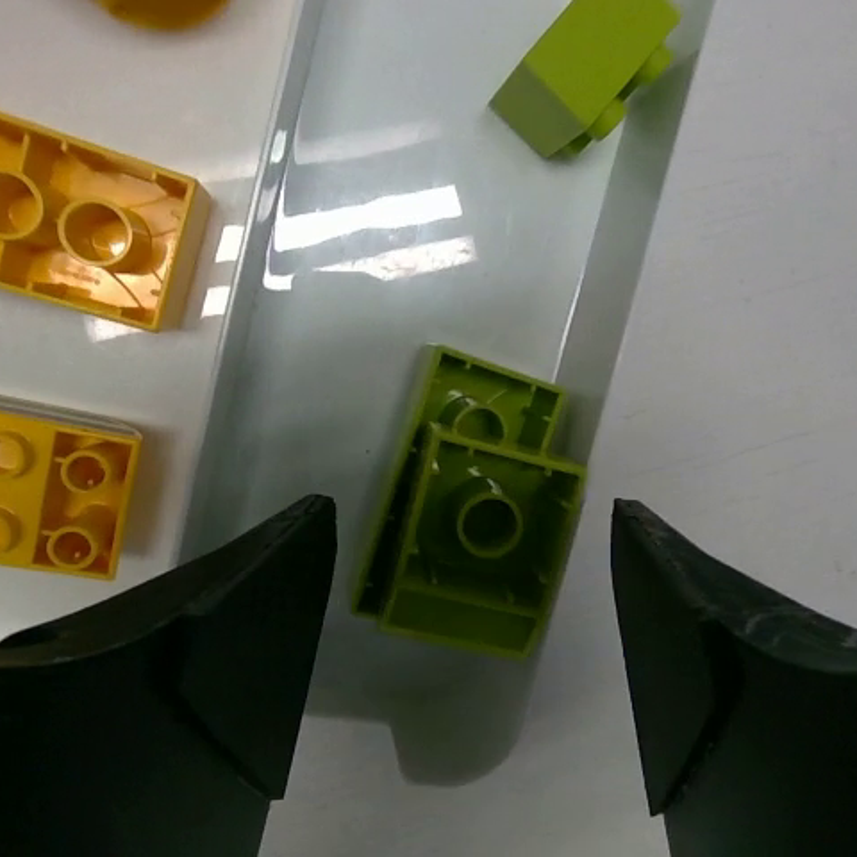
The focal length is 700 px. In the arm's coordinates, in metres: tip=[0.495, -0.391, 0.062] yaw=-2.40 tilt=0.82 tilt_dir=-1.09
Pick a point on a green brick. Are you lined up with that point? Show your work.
Green brick: at (563, 99)
Where the gripper would land if lowered straight down: (470, 514)
Offset right in the picture ≈ 0.020 m
Offset up in the picture ≈ 0.086 m
Picture right, in the arm's axes = (cos(yaw), sin(yaw)) = (cos(-2.40), sin(-2.40)) = (-0.737, -0.675)
Picture up, in the arm's axes = (-sin(yaw), cos(yaw)) = (0.675, -0.737)
Move = offset right · picture right + offset up · picture up = 0.020 · (-0.737, -0.675) + 0.086 · (0.675, -0.737) = (0.043, -0.077) m
Target = tip + move = (0.495, -0.391) + (0.043, -0.077) = (0.538, -0.468) m
Distance to move = √(0.043² + (-0.077)²) = 0.088 m
Lined up (within 0.02 m)? 0.088 ≥ 0.02, so no
